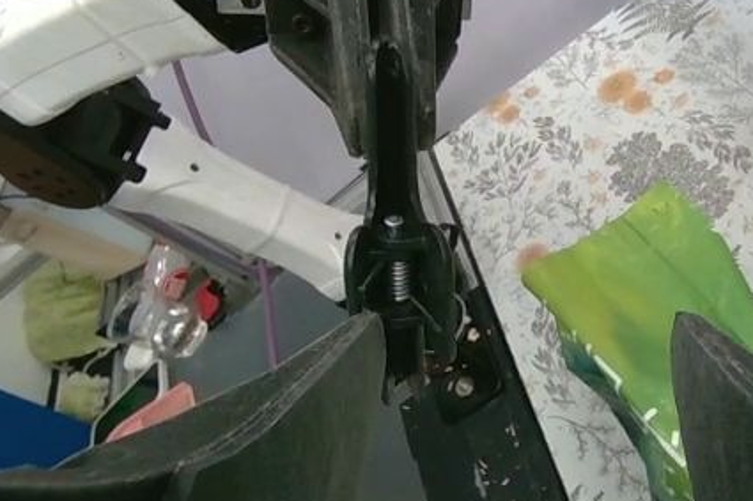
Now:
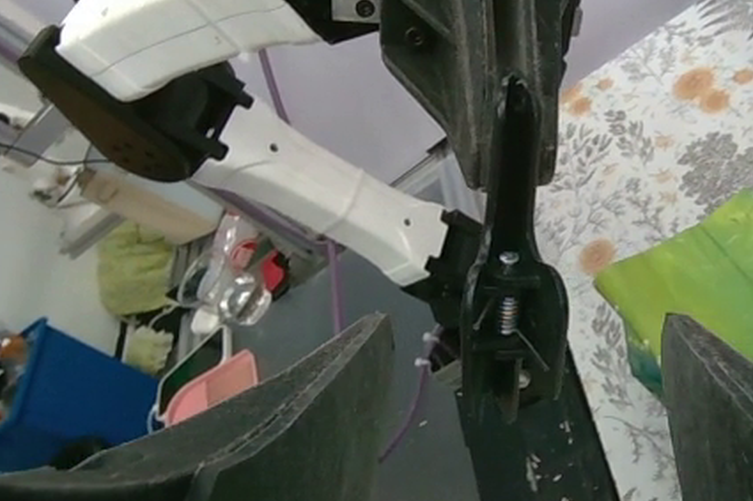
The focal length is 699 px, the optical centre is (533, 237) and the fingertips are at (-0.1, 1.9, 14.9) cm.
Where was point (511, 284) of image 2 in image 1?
[397, 247]
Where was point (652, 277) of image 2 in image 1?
[578, 270]
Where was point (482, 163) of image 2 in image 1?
[360, 129]
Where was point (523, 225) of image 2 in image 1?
[407, 188]
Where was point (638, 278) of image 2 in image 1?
[565, 272]
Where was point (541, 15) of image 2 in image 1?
out of view
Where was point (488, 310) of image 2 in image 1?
[375, 275]
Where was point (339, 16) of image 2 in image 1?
[224, 9]
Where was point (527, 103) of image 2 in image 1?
[399, 66]
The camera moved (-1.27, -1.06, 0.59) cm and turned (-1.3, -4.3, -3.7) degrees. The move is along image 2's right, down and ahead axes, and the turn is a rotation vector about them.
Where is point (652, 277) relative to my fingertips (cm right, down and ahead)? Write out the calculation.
In image 1: (578, 270)
Lens distortion: small
Without the rotation = (578, 270) rotated by (1.3, 4.3, 3.7) degrees = (629, 259)
Shift in x = 629 - 652 = -23 px
Pixels from centre = 629 - 533 = 96 px
Depth = (focal length * move right - pixels from centre * move ahead) / shift = (699 * (-1.27) - 96 * 0.59) / (-23) = (-887.73 - 56.64) / (-23) = -944.37 / (-23) = 41.1 cm
Right of the camera = (x - centre x) * depth / focal length = (652 - 533) * 41.1 / 699 = 7.0 cm
Down from the camera = (y - centre y) * depth / focal length = (277 - 237) * 41.1 / 699 = 2.4 cm
Offset = (right, down, depth) - fingertips = (7.0, 2.4, 41.1) - (-0.1, 1.9, 14.9) = (7.1, 0.5, 26.2) cm
Is that point where the fingertips would close? no
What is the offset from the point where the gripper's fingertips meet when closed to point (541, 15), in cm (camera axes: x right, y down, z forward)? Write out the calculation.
In image 1: out of view, so can't triangulate
Estimated depth: about 16.4 cm
Right of the camera = (x - centre x) * depth / focal length = (541 - 533) * 16.4 / 699 = 0.2 cm
Down from the camera = (y - centre y) * depth / focal length = (15 - 237) * 16.4 / 699 = -5.2 cm
Offset = (right, down, depth) - fingertips = (0.2, -5.2, 16.4) - (-0.1, 1.9, 14.9) = (0.3, -7.1, 1.5) cm
Is that point where the fingertips would close? no
